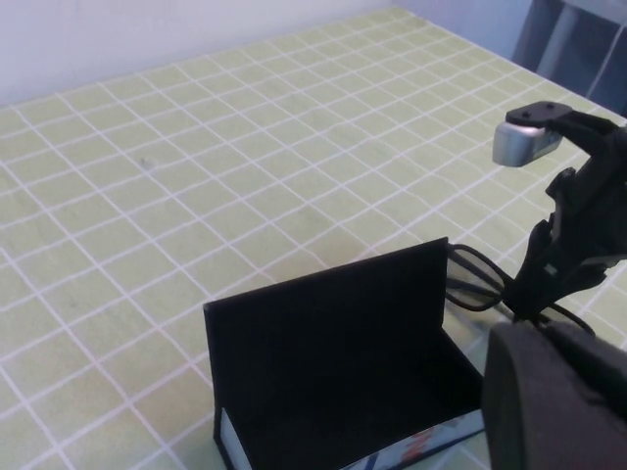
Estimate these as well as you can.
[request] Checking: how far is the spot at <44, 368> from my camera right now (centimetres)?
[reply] Somewhere near 40.3 cm.
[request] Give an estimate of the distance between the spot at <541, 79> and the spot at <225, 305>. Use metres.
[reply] About 0.715 m.
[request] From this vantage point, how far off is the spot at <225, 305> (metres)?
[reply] Approximately 0.325 m.
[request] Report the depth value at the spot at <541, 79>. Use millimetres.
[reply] About 865 mm from the camera.
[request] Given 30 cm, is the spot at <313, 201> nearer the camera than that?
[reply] no
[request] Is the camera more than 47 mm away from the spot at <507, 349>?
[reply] yes
